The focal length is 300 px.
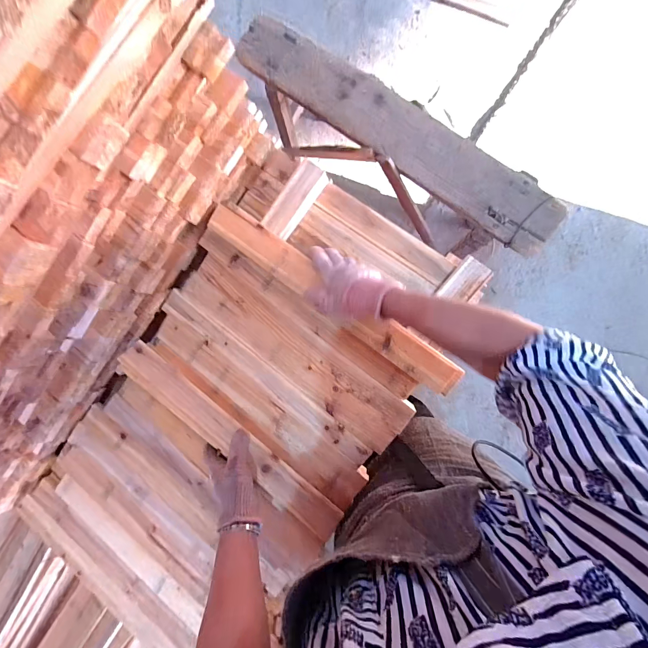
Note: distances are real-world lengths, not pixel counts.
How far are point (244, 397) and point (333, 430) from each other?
0.605 ft

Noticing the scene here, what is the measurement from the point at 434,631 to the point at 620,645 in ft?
0.256

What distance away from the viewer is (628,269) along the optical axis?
1180 mm

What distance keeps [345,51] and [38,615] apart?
222.1 centimetres

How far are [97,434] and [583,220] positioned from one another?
5.651 feet

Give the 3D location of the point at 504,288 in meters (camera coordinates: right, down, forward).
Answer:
(0.728, -0.142, 1.228)

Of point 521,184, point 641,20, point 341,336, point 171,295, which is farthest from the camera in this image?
point 641,20

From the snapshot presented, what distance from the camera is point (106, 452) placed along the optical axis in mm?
642

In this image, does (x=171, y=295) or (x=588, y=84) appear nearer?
(x=171, y=295)

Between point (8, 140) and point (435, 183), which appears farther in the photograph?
point (435, 183)

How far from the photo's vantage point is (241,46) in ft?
2.901

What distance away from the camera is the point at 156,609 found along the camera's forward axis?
622 mm

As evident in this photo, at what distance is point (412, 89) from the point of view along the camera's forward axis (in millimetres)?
1250

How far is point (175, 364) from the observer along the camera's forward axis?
0.589 m

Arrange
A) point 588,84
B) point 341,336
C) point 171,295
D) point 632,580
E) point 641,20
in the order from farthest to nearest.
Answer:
point 588,84
point 641,20
point 171,295
point 341,336
point 632,580

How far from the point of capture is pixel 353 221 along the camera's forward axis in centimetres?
60.8

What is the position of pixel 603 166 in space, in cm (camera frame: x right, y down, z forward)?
(134.3, -75.5, 146.2)

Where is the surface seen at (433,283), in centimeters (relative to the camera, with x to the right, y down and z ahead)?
(20.6, -7.6, 57.4)

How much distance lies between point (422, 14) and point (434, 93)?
1.091 feet

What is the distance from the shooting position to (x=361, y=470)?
1.855ft

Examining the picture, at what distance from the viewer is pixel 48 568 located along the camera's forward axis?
2.710 feet

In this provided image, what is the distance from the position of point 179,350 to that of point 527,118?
2086mm
